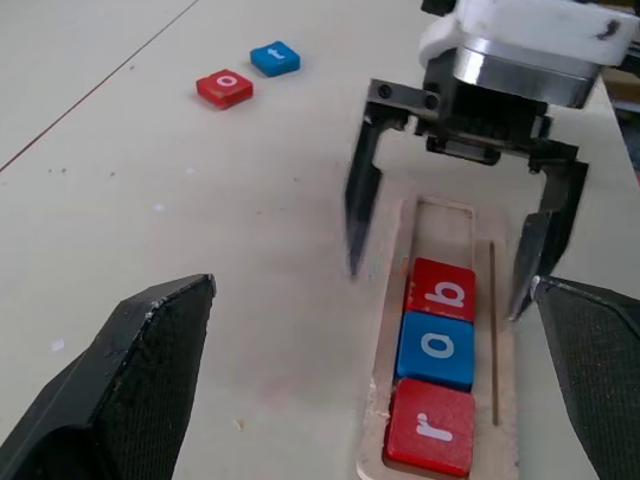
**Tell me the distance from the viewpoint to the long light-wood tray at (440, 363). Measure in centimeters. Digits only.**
18.6

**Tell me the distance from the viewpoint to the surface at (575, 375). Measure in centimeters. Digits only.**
8.3

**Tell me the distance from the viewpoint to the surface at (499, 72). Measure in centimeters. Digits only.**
13.2

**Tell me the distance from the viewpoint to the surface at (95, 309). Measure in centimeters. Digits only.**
20.1

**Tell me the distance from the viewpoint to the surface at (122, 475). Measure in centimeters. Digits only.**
6.1

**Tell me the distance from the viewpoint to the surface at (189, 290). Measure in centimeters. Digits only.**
8.5

